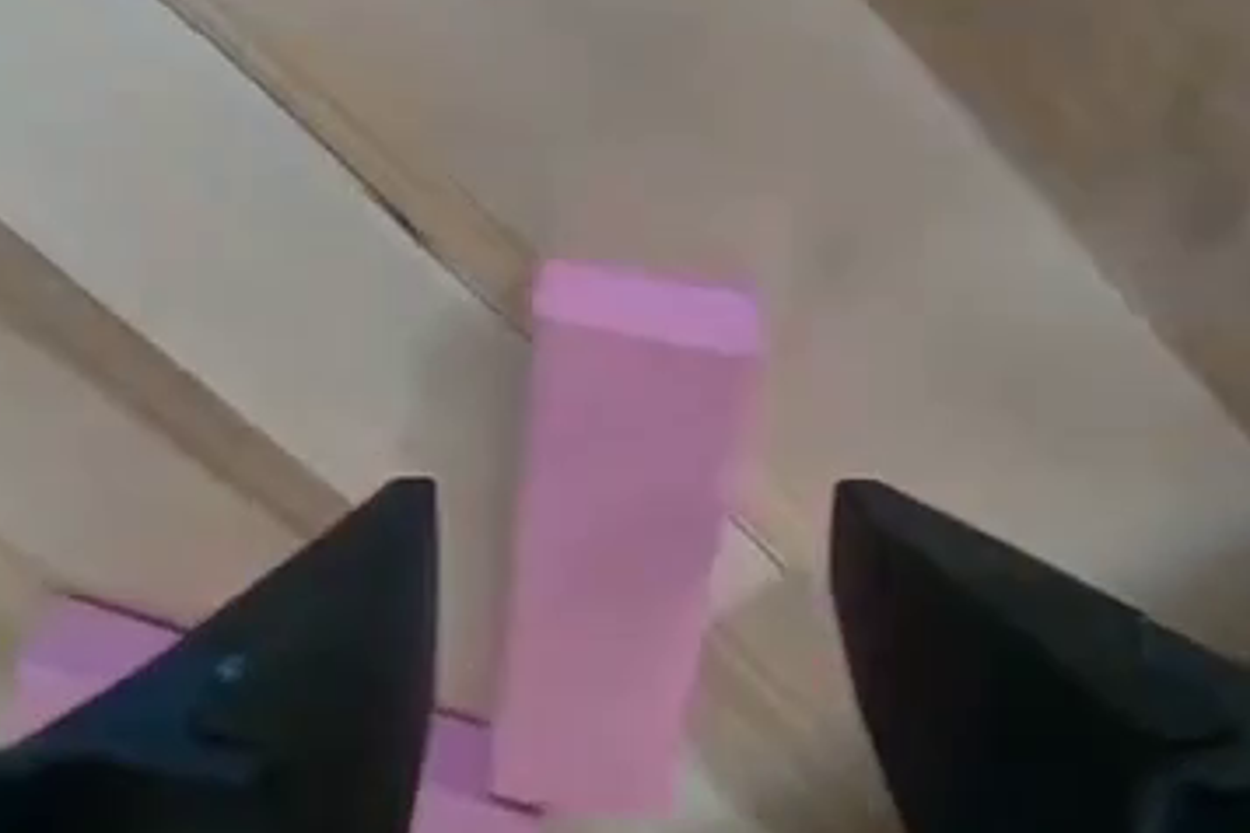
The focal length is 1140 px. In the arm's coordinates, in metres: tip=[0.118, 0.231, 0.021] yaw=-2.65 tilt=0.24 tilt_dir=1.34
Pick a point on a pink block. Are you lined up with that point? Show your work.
Pink block: pixel (614, 540)
Where the gripper would land: (677, 411)
Gap right in the picture ~ -0.006 m
Gap up in the picture ~ -0.018 m
Picture right, in the arm's axes = (cos(yaw), sin(yaw)) = (cos(-2.65), sin(-2.65)) = (-0.882, -0.472)
Picture up, in the arm's axes = (-sin(yaw), cos(yaw)) = (0.472, -0.882)
Move = gap right * picture right + gap up * picture up = -0.006 * (-0.882, -0.472) + (-0.018) * (0.472, -0.882) = (-0.003, 0.019) m
New position = tip + move = (0.118, 0.231) + (-0.003, 0.019) = (0.115, 0.250) m
Distance to move = sqrt((-0.003)**2 + 0.019**2) = 0.019 m
Lined up (within 0.02 m)? 0.019 < 0.02, so yes
